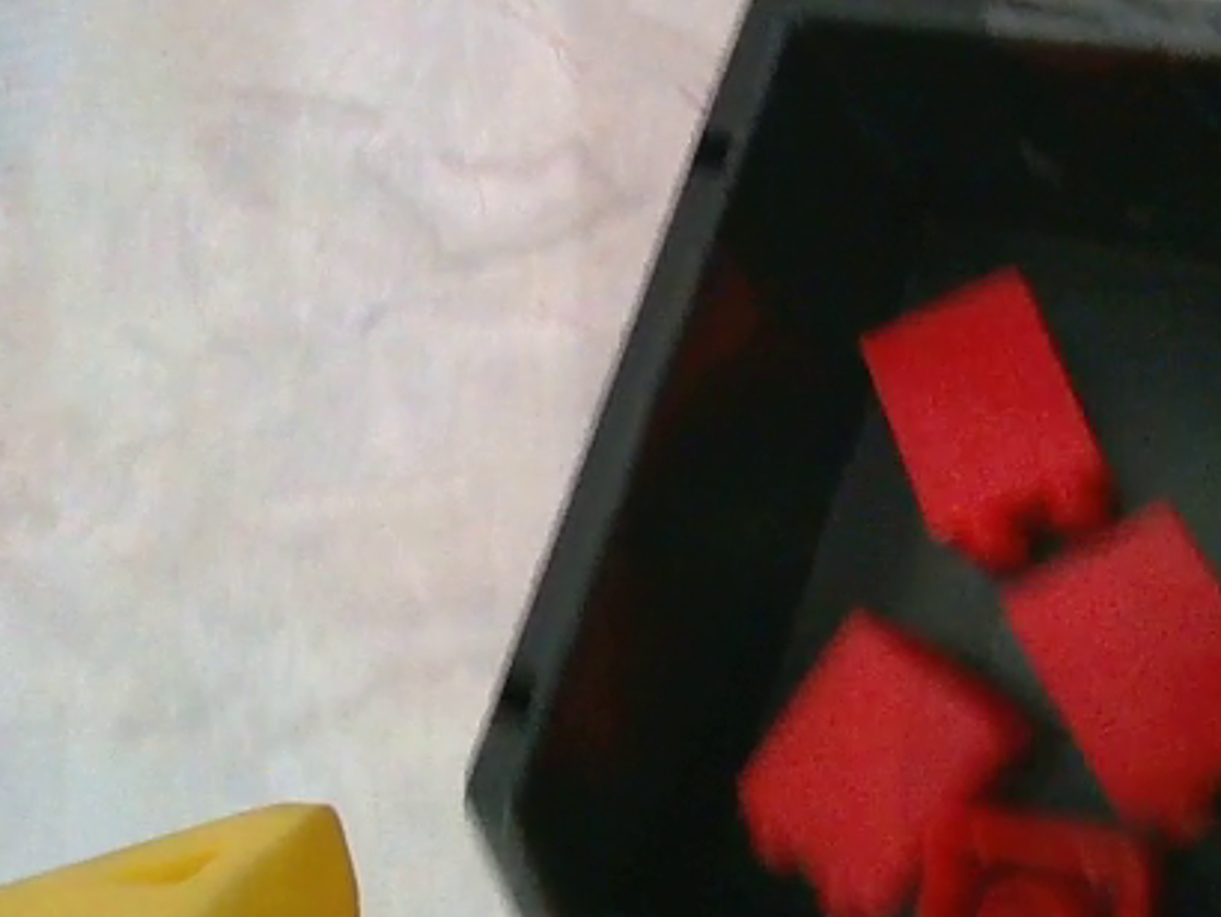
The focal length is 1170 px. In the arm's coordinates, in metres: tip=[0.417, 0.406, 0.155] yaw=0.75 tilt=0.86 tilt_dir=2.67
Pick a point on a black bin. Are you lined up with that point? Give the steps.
Black bin: at (626, 599)
Going straight down, the gripper lands at: (1030, 843)
Offset right in the image ≈ -0.056 m
Offset up in the image ≈ 0.037 m
Image right, in the arm's axes = (cos(yaw), sin(yaw)) = (cos(0.75), sin(0.75)) = (0.732, 0.682)
Image up, in the arm's axes = (-sin(yaw), cos(yaw)) = (-0.682, 0.732)
Move = offset right × image right + offset up × image up = -0.056 × (0.732, 0.682) + 0.037 × (-0.682, 0.732) = (-0.066, -0.011) m
Goal = tip + move = (0.417, 0.406) + (-0.066, -0.011) = (0.351, 0.395) m
Distance to move = √((-0.066)² + (-0.011)²) = 0.067 m
Lined up (within 0.02 m)? 0.067 ≥ 0.02, so no
